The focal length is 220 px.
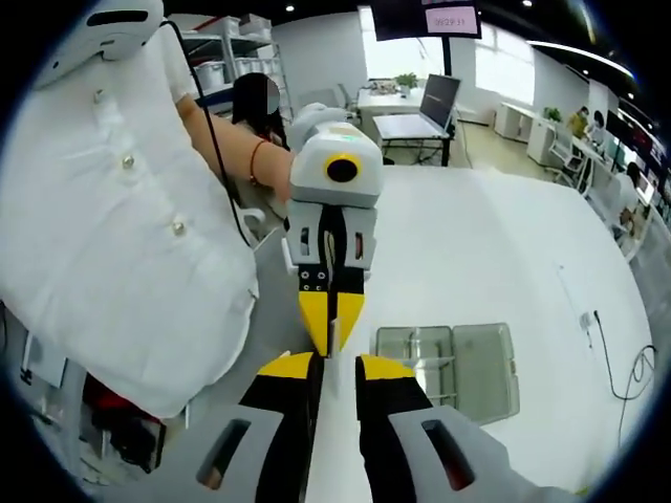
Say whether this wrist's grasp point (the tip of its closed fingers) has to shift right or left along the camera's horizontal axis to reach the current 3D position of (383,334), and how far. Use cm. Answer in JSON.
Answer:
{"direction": "right", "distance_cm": 6.6}

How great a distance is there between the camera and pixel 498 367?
0.817 feet

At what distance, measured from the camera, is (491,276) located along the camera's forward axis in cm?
39.0

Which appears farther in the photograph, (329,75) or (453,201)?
(329,75)

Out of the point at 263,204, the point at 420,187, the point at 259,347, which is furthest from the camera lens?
the point at 263,204

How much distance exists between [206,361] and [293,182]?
7.73 inches

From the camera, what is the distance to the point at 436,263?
17.16 inches

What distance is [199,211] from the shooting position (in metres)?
0.205

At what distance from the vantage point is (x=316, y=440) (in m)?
0.244

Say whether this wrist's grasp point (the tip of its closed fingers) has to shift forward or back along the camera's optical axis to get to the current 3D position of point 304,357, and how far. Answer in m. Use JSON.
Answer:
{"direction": "back", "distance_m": 0.030}

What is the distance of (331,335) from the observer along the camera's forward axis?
15.3cm

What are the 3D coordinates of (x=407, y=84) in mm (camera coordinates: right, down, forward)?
(978, -2375, 2268)

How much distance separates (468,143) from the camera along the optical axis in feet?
9.056

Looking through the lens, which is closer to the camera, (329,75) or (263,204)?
(263,204)

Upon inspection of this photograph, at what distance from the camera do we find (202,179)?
0.711ft

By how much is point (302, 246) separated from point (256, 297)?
0.476ft

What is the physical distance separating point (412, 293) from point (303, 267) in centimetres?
29.3

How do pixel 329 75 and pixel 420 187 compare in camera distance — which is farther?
pixel 329 75

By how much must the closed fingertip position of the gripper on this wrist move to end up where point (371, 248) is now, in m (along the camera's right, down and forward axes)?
(0.025, -0.068, 0.059)

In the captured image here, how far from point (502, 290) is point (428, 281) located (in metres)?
0.171

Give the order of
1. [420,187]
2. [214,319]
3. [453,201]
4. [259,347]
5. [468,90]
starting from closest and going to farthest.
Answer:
1. [214,319]
2. [259,347]
3. [453,201]
4. [420,187]
5. [468,90]

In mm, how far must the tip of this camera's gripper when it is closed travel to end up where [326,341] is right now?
26

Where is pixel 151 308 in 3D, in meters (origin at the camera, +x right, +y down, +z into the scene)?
(-0.159, 0.045, 0.138)

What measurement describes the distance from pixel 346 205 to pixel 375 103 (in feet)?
7.375

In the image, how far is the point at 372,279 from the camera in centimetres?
43.5

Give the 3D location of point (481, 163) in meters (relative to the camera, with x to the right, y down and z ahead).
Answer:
(1.890, -1.200, 2.253)

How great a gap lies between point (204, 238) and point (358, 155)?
6.89 inches
